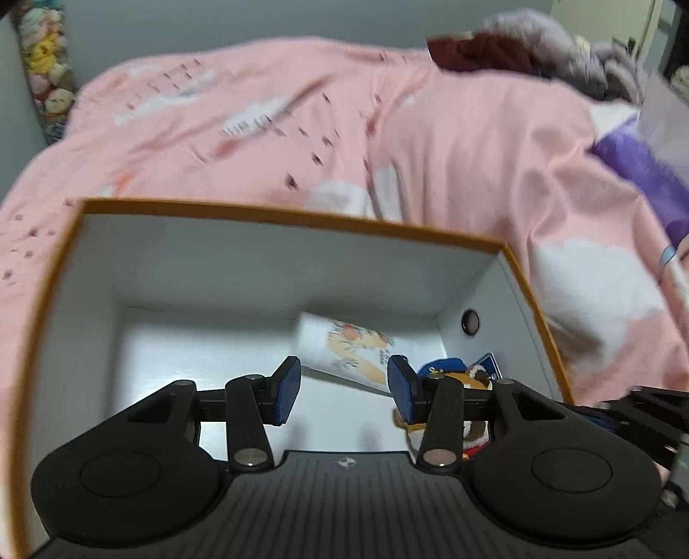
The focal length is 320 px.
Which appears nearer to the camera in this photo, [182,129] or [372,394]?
[372,394]

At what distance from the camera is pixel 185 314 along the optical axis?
23.9 cm

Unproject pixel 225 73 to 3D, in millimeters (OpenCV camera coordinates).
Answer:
(-227, -402, 478)

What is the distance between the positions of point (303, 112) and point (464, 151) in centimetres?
23.0

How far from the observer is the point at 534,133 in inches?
9.26

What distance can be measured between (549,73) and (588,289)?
48.4 cm

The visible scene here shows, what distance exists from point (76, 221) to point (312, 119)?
32.6cm

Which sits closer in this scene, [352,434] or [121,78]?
[352,434]

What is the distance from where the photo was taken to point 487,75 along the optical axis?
335mm

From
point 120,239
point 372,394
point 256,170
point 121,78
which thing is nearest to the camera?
point 120,239

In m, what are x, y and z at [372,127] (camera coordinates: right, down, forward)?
(0.037, -0.224, 0.413)

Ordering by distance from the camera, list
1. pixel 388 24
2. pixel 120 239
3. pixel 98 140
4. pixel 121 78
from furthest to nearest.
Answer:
pixel 388 24, pixel 121 78, pixel 98 140, pixel 120 239

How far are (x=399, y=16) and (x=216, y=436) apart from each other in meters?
2.022

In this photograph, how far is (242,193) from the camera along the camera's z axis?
277 mm

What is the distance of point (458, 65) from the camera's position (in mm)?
484

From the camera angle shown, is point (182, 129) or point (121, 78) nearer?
point (182, 129)

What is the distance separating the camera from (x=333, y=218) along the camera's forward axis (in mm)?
184

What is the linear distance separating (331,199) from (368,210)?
5.2 centimetres

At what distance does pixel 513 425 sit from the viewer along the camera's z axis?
66 millimetres

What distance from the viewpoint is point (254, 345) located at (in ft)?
0.809

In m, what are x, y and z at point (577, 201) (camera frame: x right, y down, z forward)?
(0.212, -0.078, 0.231)

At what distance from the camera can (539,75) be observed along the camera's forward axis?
16.12 inches

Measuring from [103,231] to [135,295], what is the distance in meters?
0.075
